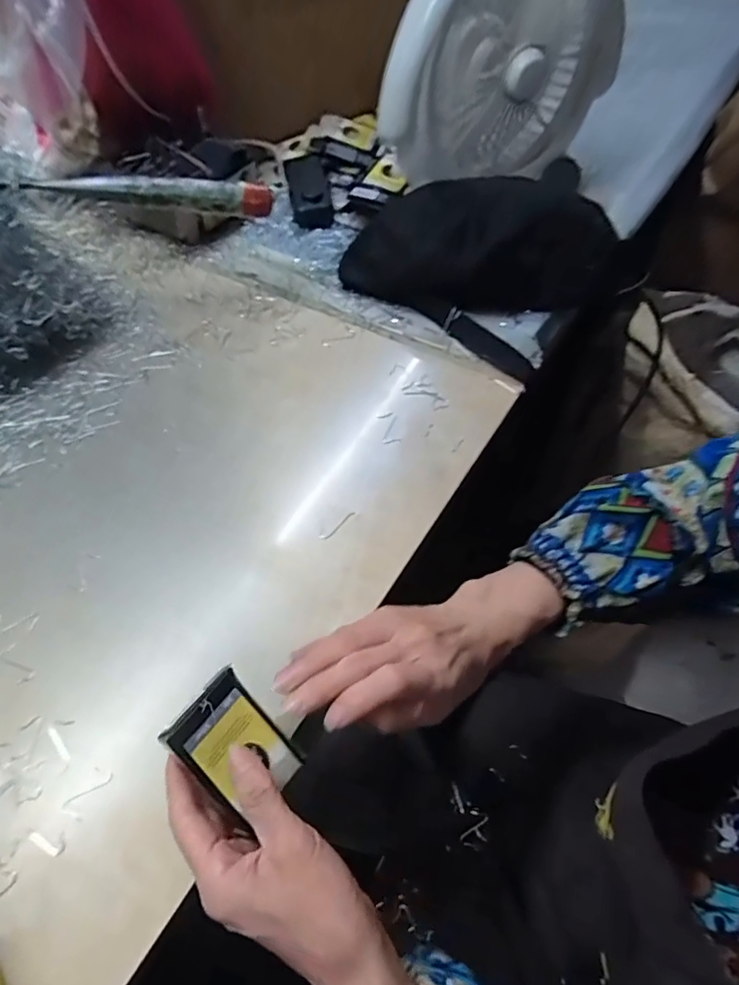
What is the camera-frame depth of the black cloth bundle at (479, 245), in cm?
51.3
